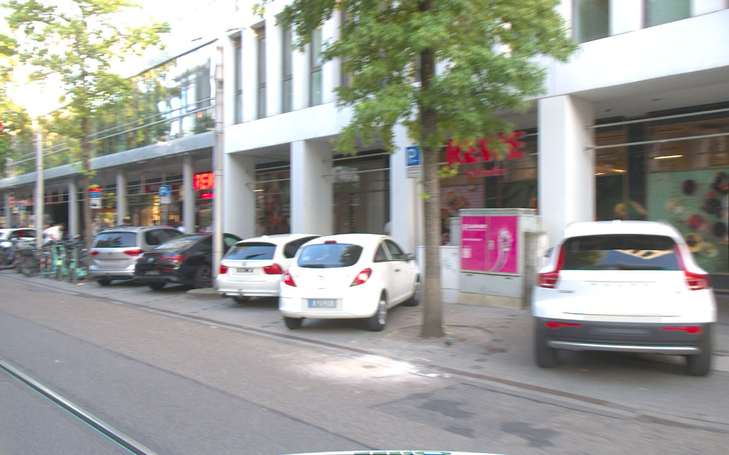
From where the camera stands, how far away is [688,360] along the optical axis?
715 cm

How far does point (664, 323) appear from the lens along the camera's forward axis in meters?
5.81

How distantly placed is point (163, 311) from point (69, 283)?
8.75 metres

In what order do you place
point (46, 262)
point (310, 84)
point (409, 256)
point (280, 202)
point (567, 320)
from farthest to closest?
1. point (280, 202)
2. point (46, 262)
3. point (310, 84)
4. point (409, 256)
5. point (567, 320)

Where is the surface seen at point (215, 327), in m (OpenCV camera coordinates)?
(-2.60, 1.67, 10.32)

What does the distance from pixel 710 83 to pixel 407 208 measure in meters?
6.55

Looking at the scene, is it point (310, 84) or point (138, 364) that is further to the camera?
point (310, 84)

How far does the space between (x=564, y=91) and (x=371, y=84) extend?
13.6 ft

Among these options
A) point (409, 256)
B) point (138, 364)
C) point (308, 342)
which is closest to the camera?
point (138, 364)

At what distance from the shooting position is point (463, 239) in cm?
1222

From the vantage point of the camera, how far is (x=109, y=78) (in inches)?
759

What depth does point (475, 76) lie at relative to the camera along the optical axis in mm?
8278

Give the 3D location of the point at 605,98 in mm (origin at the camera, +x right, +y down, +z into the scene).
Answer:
(4505, -2296, 11762)

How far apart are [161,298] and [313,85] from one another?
702 centimetres

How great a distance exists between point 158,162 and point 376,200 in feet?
30.7

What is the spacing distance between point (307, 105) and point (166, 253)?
5.47 m

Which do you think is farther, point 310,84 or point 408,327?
point 310,84

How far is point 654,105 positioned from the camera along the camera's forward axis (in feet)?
42.6

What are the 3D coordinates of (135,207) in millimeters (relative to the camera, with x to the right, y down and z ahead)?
(-13059, -844, 34051)

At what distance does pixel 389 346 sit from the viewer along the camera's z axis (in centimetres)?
860

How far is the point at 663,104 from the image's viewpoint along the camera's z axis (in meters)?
12.9

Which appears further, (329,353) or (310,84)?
(310,84)

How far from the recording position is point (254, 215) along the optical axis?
2068 centimetres
